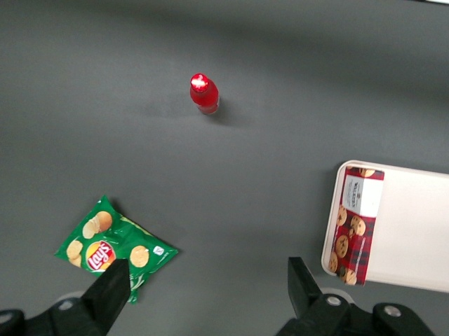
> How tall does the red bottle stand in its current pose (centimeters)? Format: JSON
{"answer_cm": 19}
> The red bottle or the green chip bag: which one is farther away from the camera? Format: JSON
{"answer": "green chip bag"}
